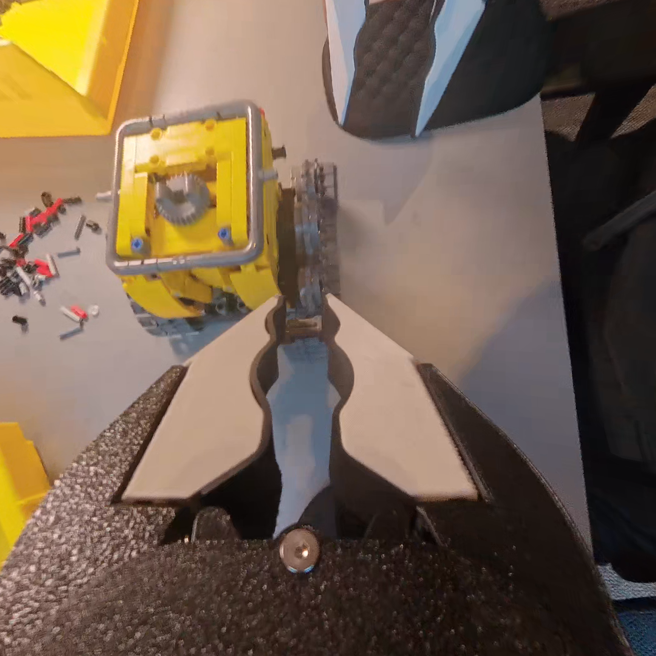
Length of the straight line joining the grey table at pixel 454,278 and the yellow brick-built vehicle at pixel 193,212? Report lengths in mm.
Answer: 197 millimetres
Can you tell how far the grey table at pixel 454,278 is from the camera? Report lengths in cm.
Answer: 27.6 centimetres
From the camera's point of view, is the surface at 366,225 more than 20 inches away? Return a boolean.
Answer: False
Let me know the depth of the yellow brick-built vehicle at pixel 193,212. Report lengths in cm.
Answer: 17.8 centimetres
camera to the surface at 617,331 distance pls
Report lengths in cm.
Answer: 23.8 centimetres
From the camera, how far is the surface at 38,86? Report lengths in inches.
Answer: 10.7 inches
